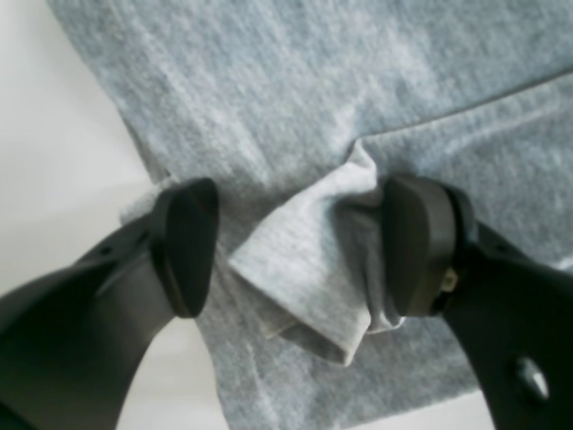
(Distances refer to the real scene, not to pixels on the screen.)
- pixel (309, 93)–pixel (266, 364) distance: 0.103 m.
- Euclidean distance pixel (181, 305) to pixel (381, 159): 0.070 m.
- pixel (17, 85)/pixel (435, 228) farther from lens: Pixel (17, 85).
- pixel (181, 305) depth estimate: 0.088 m.
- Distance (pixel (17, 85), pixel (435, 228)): 0.157 m.
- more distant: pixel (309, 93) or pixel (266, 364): Pixel (266, 364).
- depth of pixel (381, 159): 0.096 m.
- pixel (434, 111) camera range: 0.093 m.
